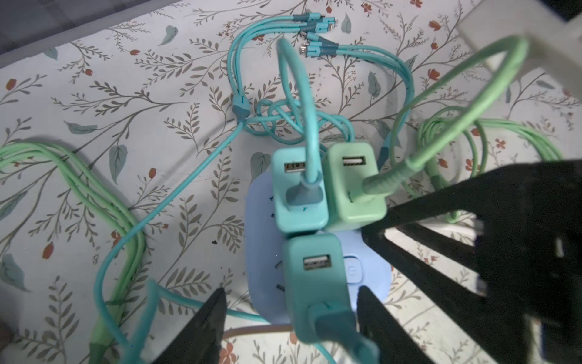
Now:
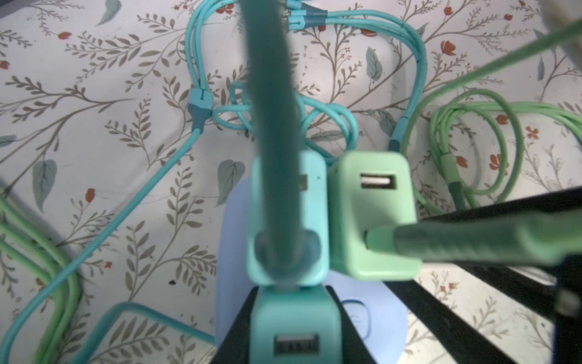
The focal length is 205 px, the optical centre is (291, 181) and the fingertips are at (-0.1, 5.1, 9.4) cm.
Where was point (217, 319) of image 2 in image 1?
[249, 269]
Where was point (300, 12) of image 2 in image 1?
[317, 43]
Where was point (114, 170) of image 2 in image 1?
[171, 155]
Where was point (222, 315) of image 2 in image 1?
[252, 264]
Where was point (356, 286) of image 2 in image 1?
[351, 246]
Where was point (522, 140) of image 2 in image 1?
[485, 146]
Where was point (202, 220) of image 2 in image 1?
[237, 196]
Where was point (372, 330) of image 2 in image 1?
[365, 277]
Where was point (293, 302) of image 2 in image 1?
[312, 237]
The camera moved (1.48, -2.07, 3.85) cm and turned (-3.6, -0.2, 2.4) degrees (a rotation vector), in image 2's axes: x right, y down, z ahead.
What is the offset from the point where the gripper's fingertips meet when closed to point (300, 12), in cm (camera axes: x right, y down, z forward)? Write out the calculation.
In image 1: (317, 43)
Lens distortion: small
Corrected for the turn = (317, 43) rotated by (3.6, 0.2, -2.4) degrees = (313, 22)
Shift in x = 313 - 300 = 13 px
Pixels from centre = 313 - 291 = 22 px
Depth = (focal length * move right - pixels from centre * move ahead) / shift = (205 * 1.48 - 22 * 3.85) / 13 = (303.4 - 84.7) / 13 = 218.7 / 13 = 16.8 cm
Right of the camera ≈ 0.8 cm
Down from the camera ≈ -12.9 cm
Offset = (right, down, depth) - fingertips = (0.8, -12.9, 16.8) - (-0.1, 5.1, 9.4) = (0.9, -18.0, 7.4) cm
If I closed now, would that point be between the fingertips? no
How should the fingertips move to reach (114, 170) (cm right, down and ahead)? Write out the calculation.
In image 1: (171, 155)
Lens distortion: small
Corrected for the turn = (171, 155) rotated by (3.6, 0.2, -2.4) degrees = (170, 147)
Shift in x = 170 - 114 = 56 px
Pixels from centre = 170 - 291 = -121 px
Depth = (focal length * move right - pixels from centre * move ahead) / shift = (205 * 1.48 - (-121) * 3.85) / 56 = (303.4 - (-465.85)) / 56 = 769.25 / 56 = 13.7 cm
Right of the camera = (x - centre x) * depth / focal length = (114 - 291) * 13.7 / 205 = -11.8 cm
Down from the camera = (y - centre y) * depth / focal length = (170 - 181) * 13.7 / 205 = -0.7 cm
Offset = (right, down, depth) - fingertips = (-11.8, -0.7, 13.7) - (-0.1, 5.1, 9.4) = (-11.7, -5.8, 4.3) cm
If I closed now, would that point be between the fingertips? no
